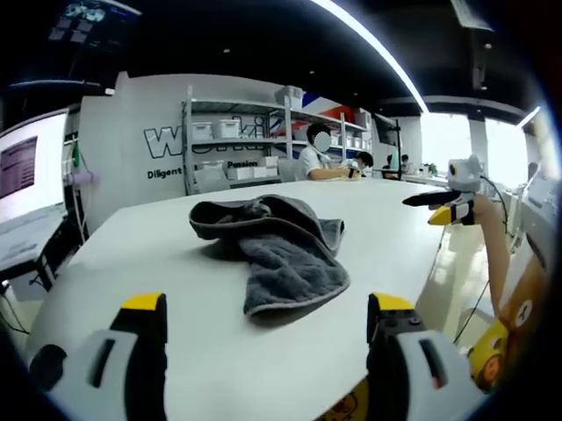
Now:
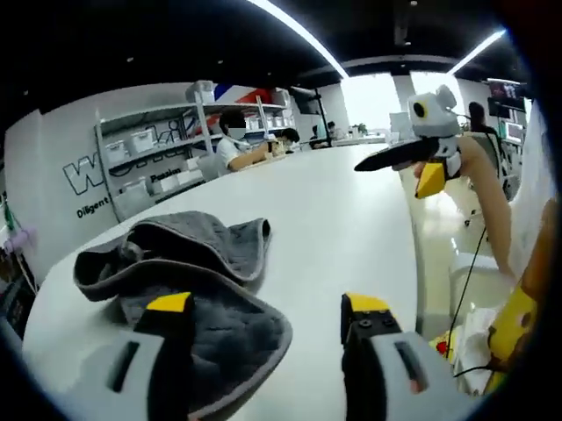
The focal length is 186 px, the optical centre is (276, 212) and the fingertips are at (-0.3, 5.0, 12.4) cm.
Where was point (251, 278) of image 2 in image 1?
[332, 249]
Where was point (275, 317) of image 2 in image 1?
[342, 271]
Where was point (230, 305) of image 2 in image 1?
[318, 257]
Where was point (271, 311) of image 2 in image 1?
[341, 268]
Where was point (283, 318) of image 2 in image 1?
[346, 273]
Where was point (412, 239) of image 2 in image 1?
[433, 261]
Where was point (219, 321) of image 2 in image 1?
[312, 262]
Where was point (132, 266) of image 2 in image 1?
[262, 219]
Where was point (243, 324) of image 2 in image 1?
[324, 269]
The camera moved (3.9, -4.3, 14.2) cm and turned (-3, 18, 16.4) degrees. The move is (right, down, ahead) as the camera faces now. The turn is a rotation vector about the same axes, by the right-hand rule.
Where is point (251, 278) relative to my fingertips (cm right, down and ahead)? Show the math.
Match in image 1: (332, 249)
Lens distortion: small
Without the rotation = (332, 249) rotated by (3, -18, -16.4) degrees = (279, 229)
Shift in y = 229 − 278 = -49 px
Pixels from centre = 229 − 212 = 17 px
Depth = (focal length × move down − pixels from centre × move ahead) ÷ shift = (186 × (-4.3) − 17 × 14.2) ÷ (-49) = (-799.8 − 241.4) ÷ (-49) = -1041.2 ÷ (-49) = 21.2 cm
Right of the camera ≈ -3.0 cm
Down from the camera ≈ 8.0 cm
From the fingertips = (right, down, depth) − fingertips = (-3.0, 8.0, 21.2) − (-0.3, 5.0, 12.4) = (-2.7, 3.0, 8.8) cm
If I closed now, would that point be between the fingertips? no
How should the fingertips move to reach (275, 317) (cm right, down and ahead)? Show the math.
Match in image 1: (342, 271)
Lens distortion: too large to triangulate
Depth by eye ≈ 15.8 cm
Right of the camera ≈ -0.1 cm
Down from the camera ≈ 10.1 cm
From the fingertips = (right, down, depth) − fingertips = (-0.1, 10.1, 15.8) − (-0.3, 5.0, 12.4) = (0.2, 5.1, 3.4) cm
If I closed now, would that point be between the fingertips? no
